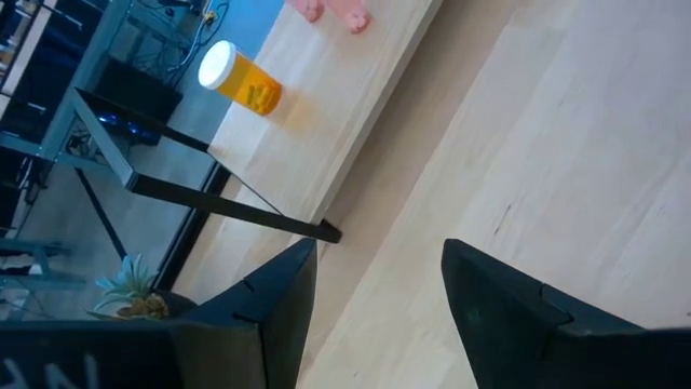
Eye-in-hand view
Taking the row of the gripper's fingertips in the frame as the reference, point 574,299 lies below it.
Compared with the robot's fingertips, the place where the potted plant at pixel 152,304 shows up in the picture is lower.
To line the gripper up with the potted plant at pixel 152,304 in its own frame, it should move 20.7 centimetres left and 16.3 centimetres down.
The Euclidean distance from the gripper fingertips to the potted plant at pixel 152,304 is 32.6 centimetres.
